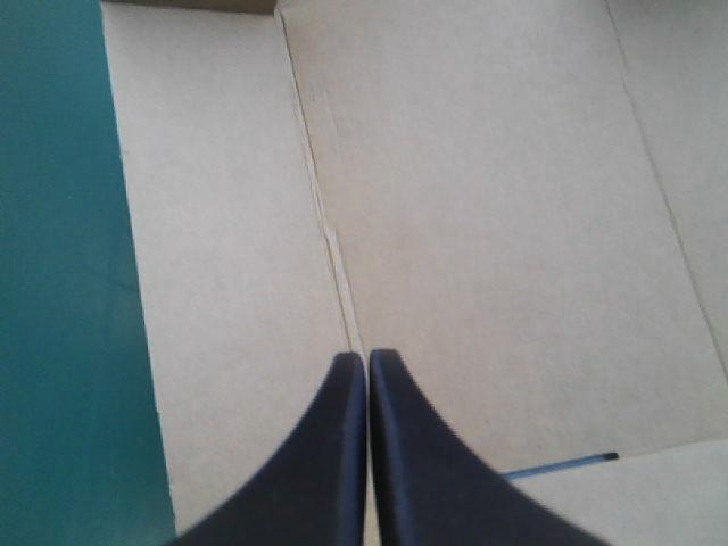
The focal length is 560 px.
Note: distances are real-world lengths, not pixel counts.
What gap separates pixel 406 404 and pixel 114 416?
0.950ft

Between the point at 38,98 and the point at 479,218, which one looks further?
the point at 38,98

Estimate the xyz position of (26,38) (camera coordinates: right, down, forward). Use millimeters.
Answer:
(-278, -174, 476)

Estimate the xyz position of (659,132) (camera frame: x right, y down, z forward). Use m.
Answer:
(0.193, -0.073, 0.365)

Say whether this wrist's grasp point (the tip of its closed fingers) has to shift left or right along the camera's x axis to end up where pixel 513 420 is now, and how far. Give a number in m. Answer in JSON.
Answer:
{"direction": "right", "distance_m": 0.080}

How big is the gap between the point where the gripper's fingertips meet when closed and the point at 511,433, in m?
0.20

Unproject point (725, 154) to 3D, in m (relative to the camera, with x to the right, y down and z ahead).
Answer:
(0.228, -0.057, 0.354)

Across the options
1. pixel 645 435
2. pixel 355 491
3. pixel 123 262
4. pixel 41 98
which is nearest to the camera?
pixel 355 491

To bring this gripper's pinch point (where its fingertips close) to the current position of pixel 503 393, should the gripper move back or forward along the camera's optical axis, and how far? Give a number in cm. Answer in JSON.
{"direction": "forward", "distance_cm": 18.3}

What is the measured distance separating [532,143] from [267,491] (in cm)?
33.5

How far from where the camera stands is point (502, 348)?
12.32 inches

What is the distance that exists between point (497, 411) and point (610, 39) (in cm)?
27.3

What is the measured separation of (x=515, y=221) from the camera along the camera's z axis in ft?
1.13

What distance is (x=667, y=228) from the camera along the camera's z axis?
33.9cm

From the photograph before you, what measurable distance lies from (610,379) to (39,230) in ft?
1.23

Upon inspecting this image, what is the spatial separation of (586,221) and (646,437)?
12.5 centimetres

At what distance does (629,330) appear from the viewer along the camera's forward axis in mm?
316

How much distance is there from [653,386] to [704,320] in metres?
0.05

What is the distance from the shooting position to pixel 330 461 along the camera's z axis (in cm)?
7.7

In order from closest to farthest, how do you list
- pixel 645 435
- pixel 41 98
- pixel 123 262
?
pixel 645 435, pixel 123 262, pixel 41 98

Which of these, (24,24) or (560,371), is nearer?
(560,371)

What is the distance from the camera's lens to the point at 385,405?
0.09 m

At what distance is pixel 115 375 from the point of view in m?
0.34

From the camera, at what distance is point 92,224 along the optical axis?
389 mm

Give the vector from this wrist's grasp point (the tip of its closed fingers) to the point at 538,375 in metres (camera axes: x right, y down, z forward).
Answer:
(0.096, 0.040, 0.188)

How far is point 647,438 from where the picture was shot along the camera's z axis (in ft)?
0.96
